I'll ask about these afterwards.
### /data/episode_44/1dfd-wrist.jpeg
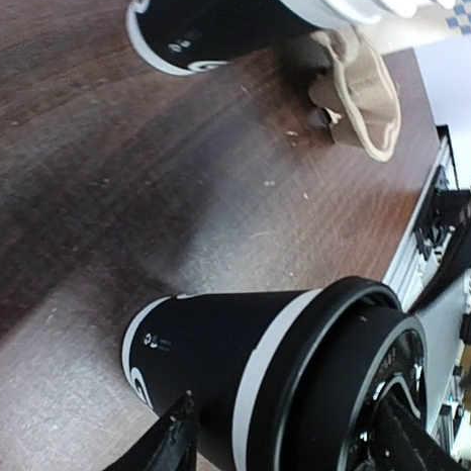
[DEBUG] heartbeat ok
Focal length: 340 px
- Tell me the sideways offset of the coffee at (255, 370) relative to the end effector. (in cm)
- left: 0.8 cm
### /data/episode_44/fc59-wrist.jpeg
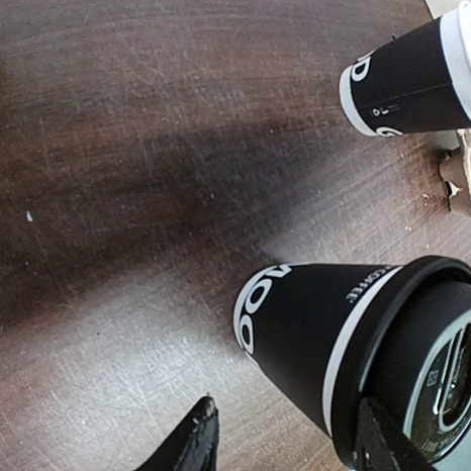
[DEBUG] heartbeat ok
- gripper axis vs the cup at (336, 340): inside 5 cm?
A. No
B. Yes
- B
